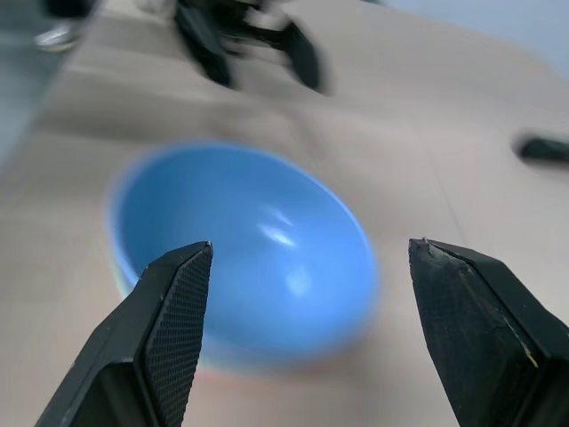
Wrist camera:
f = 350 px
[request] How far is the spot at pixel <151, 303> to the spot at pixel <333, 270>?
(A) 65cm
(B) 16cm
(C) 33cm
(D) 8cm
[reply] (B) 16cm
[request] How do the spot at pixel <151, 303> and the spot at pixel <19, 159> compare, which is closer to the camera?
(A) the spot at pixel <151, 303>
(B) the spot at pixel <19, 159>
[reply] (A) the spot at pixel <151, 303>
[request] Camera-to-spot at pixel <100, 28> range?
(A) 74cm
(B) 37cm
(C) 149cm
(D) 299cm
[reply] (B) 37cm
